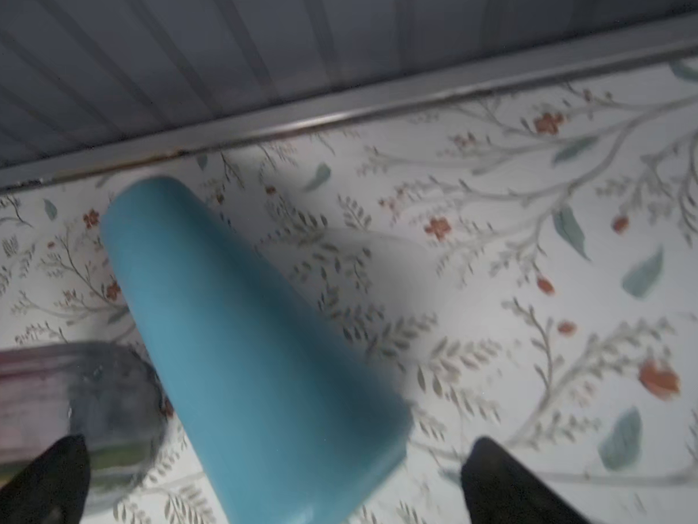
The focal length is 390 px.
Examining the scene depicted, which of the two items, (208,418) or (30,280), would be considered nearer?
(208,418)

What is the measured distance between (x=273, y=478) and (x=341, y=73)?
260 millimetres

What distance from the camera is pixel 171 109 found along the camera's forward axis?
0.311 m

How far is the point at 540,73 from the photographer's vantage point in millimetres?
280

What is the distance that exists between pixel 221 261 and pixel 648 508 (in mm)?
231

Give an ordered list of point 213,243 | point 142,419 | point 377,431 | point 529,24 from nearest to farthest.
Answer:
point 377,431, point 213,243, point 142,419, point 529,24

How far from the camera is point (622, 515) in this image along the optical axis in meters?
0.217

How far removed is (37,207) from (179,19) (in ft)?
0.800

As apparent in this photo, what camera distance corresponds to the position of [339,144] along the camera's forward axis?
0.290 meters

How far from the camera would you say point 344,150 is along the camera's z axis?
288mm

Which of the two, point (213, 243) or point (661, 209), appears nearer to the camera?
point (213, 243)

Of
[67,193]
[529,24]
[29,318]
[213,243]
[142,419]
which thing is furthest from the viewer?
[67,193]

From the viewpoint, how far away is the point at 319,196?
0.928 ft

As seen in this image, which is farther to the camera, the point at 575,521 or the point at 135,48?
the point at 135,48

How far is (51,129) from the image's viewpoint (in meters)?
0.319

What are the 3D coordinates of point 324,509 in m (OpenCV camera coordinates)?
(-0.010, 0.082, 0.143)

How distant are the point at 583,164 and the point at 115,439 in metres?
0.318

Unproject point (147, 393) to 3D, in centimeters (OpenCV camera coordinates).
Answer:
(-13.6, 8.2, 24.3)

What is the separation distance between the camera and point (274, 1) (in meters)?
0.230

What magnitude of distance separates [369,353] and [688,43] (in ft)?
0.854

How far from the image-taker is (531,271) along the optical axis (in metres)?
0.249

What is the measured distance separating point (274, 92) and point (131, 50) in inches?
4.37

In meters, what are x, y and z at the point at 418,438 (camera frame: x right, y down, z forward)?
(0.037, 0.093, 0.237)
